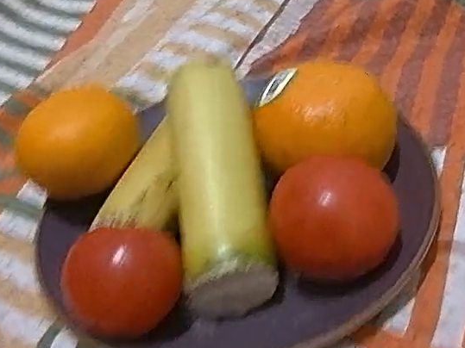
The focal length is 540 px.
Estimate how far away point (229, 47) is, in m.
0.342
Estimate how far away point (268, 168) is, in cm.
23.3
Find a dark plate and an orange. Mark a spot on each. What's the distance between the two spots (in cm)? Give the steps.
Dark plate: at (309, 317), depth ≈ 19.9 cm
Orange: at (318, 107), depth ≈ 21.8 cm
Gap across the image ≈ 8.5 cm
Depth gap = 21.8 - 19.9 = 1.9 cm
Total distance = sqrt(gap across the image^2 + depth gap^2) = sqrt(8.5^2 + 1.9^2) = 8.7 cm
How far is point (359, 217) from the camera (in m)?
0.188
